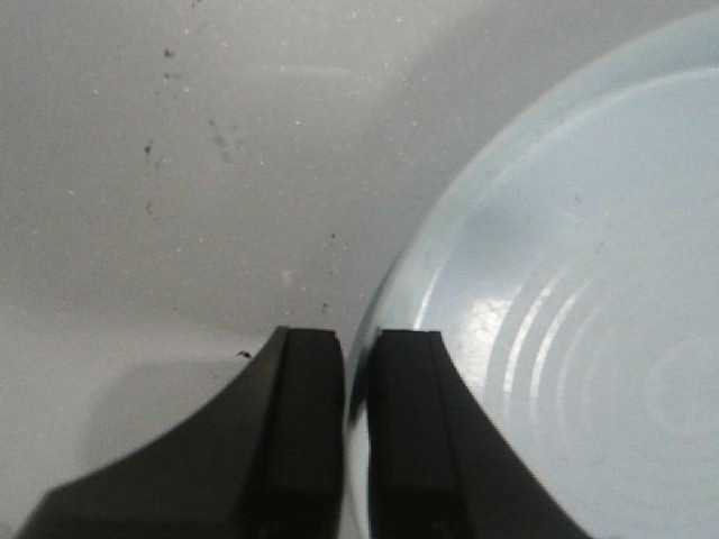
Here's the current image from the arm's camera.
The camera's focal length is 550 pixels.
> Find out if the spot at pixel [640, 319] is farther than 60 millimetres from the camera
Yes
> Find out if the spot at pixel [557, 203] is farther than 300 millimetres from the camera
No
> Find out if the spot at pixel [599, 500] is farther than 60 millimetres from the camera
Yes
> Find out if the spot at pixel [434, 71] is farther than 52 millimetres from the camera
Yes
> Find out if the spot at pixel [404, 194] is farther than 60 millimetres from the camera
Yes
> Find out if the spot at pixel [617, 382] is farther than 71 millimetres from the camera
Yes
